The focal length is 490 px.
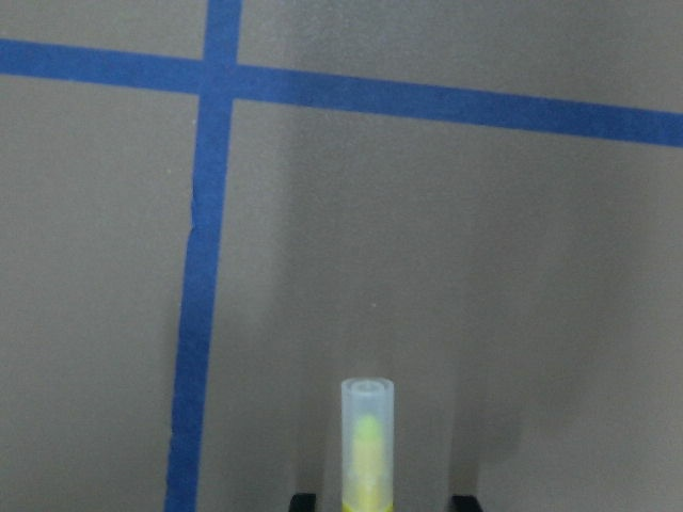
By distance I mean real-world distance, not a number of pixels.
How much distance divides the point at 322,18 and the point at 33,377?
0.14 m

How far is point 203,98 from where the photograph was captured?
0.15 m

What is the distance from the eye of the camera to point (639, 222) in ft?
0.50

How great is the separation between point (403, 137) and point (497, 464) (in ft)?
0.36

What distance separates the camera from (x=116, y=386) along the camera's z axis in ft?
0.51

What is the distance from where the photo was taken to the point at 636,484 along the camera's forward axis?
16.0 centimetres

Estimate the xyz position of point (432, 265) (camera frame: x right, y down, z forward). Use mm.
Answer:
(28, 3, 153)

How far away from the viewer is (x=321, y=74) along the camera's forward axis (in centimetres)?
14.7

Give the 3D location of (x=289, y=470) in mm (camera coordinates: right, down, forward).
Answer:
(-17, 70, 158)

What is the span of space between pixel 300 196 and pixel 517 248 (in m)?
0.07

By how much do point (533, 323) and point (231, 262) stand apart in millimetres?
96

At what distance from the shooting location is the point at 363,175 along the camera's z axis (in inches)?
5.91

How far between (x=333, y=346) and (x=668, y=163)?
0.12m

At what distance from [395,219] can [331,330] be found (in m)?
0.04

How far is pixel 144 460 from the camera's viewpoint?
0.16m

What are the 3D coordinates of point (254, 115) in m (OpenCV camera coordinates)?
(-0.026, -0.042, 0.148)

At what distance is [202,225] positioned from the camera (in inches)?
5.94

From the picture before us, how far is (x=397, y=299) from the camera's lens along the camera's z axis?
0.15 metres
